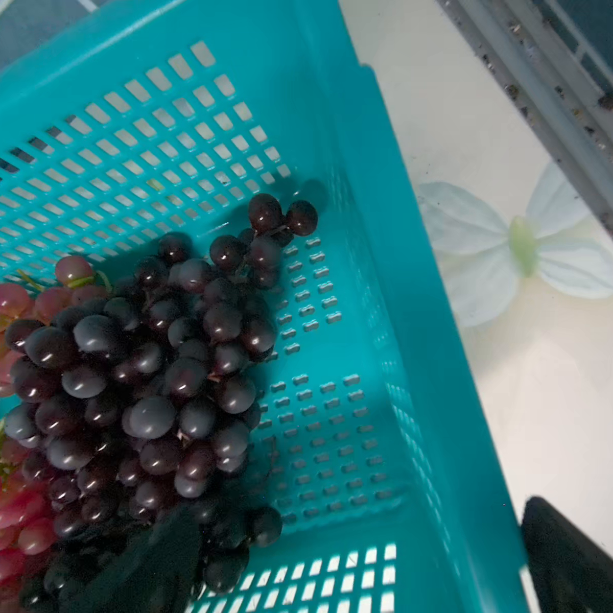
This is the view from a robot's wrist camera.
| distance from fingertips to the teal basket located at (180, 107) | 17.0 cm |
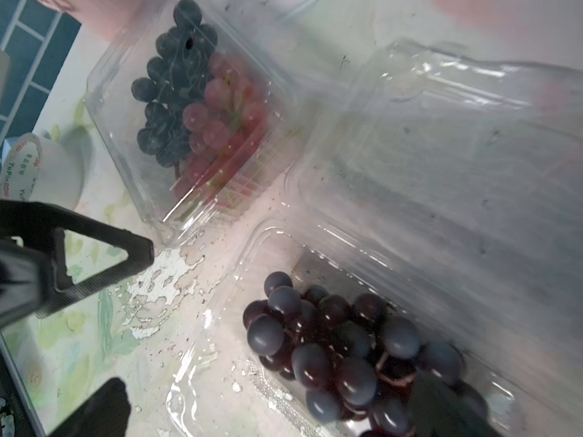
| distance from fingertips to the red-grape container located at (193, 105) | 17.0 cm |
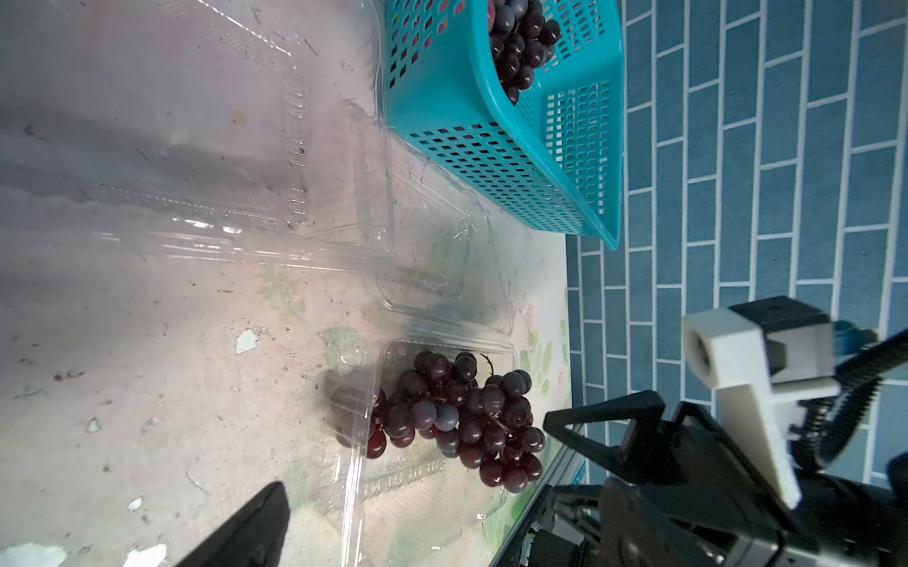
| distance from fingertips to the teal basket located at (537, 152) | 17.4 cm |
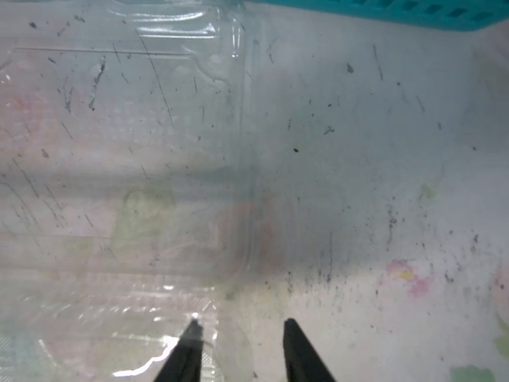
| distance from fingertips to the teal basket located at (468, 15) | 17.4 cm |
